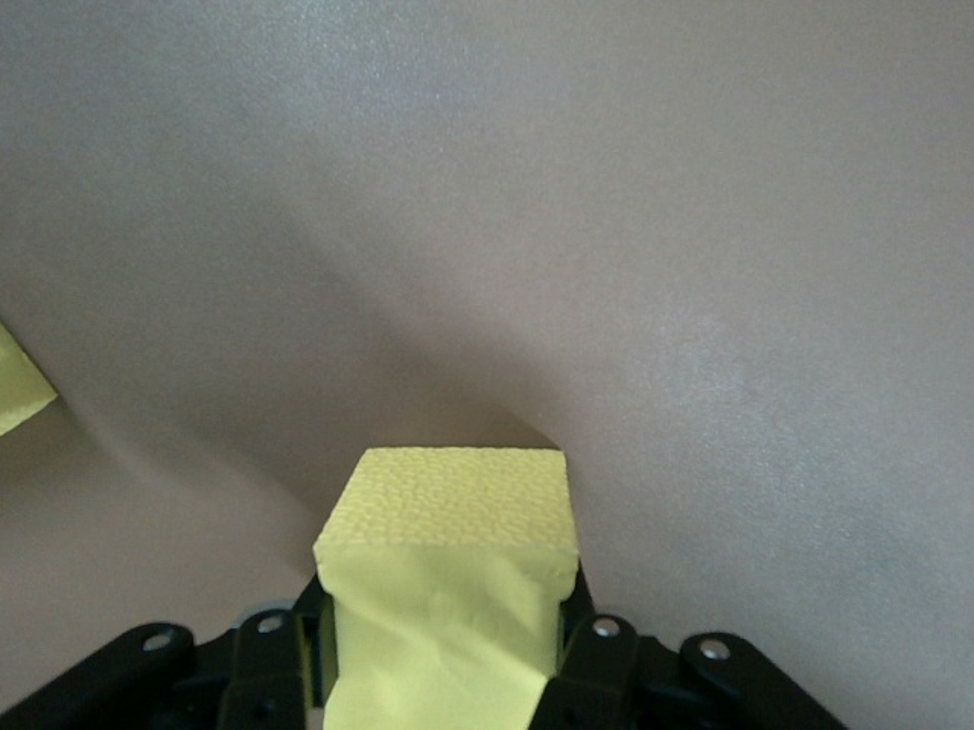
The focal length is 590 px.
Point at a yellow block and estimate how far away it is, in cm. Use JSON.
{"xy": [448, 548], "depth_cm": 12.2}
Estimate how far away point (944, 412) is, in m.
0.17
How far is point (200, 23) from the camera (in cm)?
15.8
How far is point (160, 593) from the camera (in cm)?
19.7
